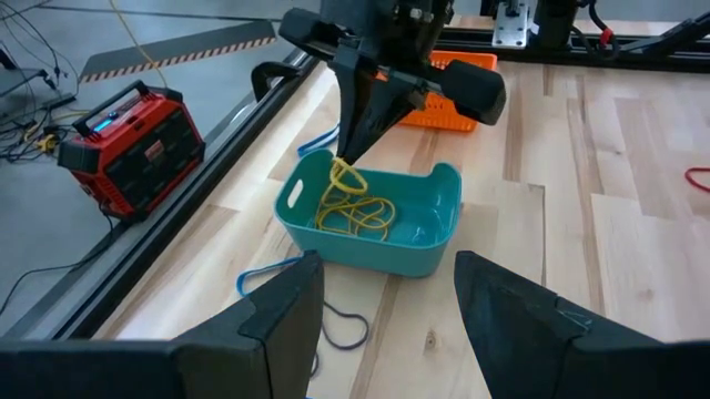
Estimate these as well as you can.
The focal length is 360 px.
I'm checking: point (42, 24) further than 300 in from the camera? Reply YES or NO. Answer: NO
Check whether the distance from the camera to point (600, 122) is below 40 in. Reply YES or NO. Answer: YES
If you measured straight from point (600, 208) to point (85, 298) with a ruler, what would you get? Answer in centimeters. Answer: 48.8 cm
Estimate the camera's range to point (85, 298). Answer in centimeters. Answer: 31.3 cm
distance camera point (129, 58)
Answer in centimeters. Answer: 281.1 cm
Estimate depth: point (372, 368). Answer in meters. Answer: 0.270 m
